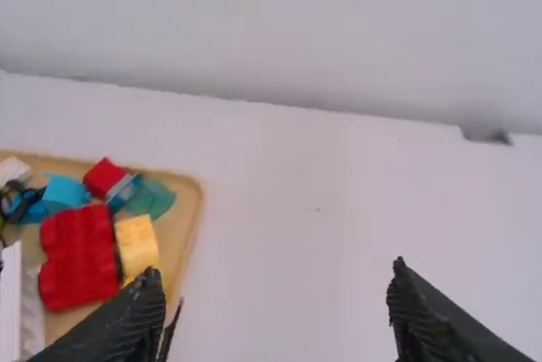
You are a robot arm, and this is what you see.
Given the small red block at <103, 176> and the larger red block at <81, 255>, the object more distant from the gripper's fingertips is the small red block.
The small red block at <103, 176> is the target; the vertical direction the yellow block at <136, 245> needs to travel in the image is up.
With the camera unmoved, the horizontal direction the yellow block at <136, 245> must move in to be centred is right.
